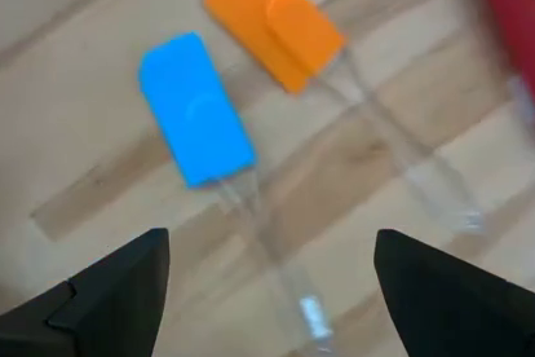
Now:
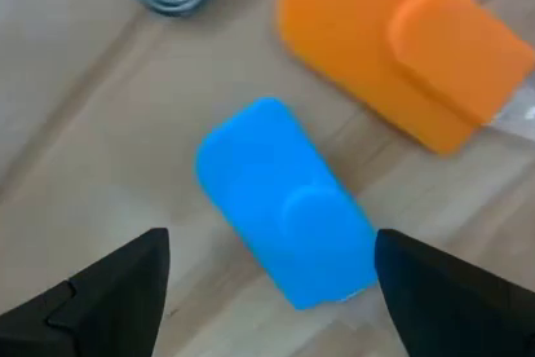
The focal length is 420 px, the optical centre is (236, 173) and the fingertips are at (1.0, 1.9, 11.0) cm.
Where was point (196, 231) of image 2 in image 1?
[130, 122]
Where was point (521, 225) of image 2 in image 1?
[335, 152]
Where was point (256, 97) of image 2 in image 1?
[185, 34]
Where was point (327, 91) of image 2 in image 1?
[229, 38]
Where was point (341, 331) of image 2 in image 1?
[217, 214]
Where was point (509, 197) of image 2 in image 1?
[330, 131]
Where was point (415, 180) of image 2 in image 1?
[275, 108]
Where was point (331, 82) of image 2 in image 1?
[232, 33]
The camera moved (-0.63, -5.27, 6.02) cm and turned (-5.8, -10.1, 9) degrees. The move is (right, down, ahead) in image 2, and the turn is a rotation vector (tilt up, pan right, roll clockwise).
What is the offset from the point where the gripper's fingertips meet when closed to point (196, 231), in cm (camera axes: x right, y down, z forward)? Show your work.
Match in image 1: (130, 122)
Lens distortion: small
Without the rotation = (130, 122) rotated by (5.8, 10.1, -9) degrees = (195, 92)
Parallax in y = 92 - 231 = -139 px
Pixels from centre = 92 - 173 = -81 px
Depth = (focal length · move down - pixels from centre · move ahead) / parallax = (420 · (-5.27) - (-81) · 6.02) / (-139) = (-2213.4 - (-487.62)) / (-139) = -1725.78 / (-139) = 12.4 cm
Right of the camera = (x - centre x) · depth / focal length = (196 - 236) · 12.4 / 420 = -1.2 cm
Down from the camera = (y - centre y) · depth / focal length = (231 - 173) · 12.4 / 420 = 1.7 cm
From the fingertips = (right, down, depth) - fingertips = (-1.2, 1.7, 12.4) - (1.0, 1.9, 11.0) = (-2.2, -0.2, 1.4) cm
Would the fingertips close on that exact spot? maybe
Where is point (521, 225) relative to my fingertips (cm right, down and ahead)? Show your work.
Match in image 1: (335, 152)
Lens distortion: small
Without the rotation = (335, 152) rotated by (5.8, 10.1, -9) degrees = (411, 84)
Parallax in y = 84 - 225 = -141 px
Pixels from centre = 84 - 173 = -89 px
Depth = (focal length · move down - pixels from centre · move ahead) / parallax = (420 · (-5.27) - (-89) · 6.02) / (-141) = (-2213.4 - (-535.78)) / (-141) = -1677.62 / (-141) = 11.9 cm
Right of the camera = (x - centre x) · depth / focal length = (521 - 236) · 11.9 / 420 = 8.1 cm
Down from the camera = (y - centre y) · depth / focal length = (225 - 173) · 11.9 / 420 = 1.5 cm
From the fingertips = (right, down, depth) - fingertips = (8.1, 1.5, 11.9) - (1.0, 1.9, 11.0) = (7.1, -0.4, 0.9) cm
Would the fingertips close on that exact spot? no
